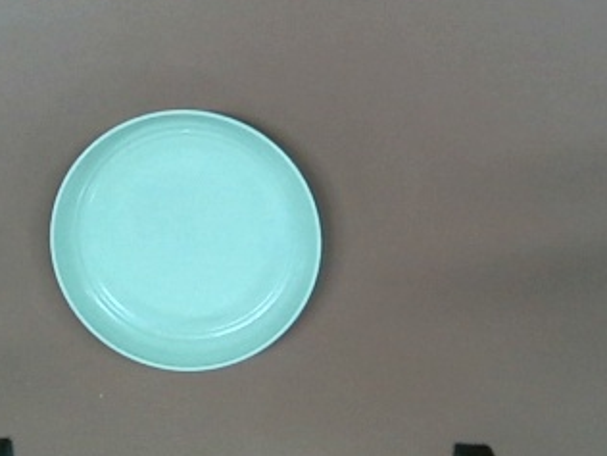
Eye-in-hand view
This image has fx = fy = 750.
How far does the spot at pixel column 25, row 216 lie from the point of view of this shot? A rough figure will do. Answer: 0.56 m
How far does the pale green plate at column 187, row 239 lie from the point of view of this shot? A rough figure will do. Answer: 0.57 m
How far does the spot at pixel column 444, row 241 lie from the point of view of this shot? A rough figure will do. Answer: 0.57 m
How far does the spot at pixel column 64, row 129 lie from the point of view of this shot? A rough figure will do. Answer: 0.55 m
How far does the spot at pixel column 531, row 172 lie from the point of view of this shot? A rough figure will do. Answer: 0.56 m
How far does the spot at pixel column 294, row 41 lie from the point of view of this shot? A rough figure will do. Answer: 0.53 m
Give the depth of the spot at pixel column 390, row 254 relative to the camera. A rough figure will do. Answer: 0.58 m
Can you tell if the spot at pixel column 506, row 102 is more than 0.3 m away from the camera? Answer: yes
